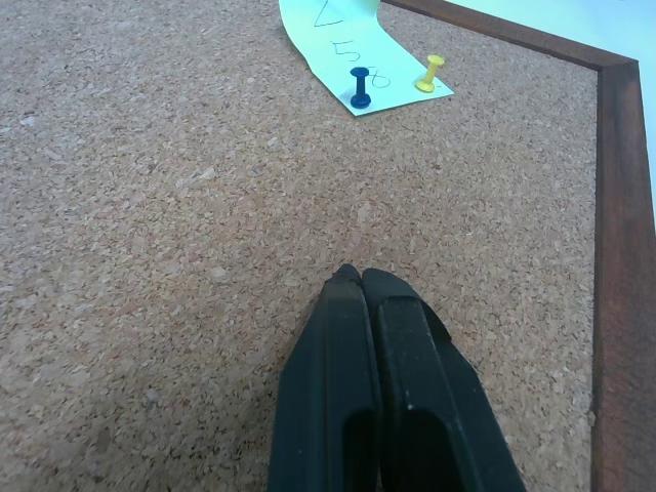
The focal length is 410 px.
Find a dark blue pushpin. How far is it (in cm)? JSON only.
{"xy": [361, 99], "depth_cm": 14.9}
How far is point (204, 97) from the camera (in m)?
0.144
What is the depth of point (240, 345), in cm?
9.4
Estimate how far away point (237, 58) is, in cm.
16.1
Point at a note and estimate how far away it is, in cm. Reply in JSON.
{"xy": [338, 35], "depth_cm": 18.1}
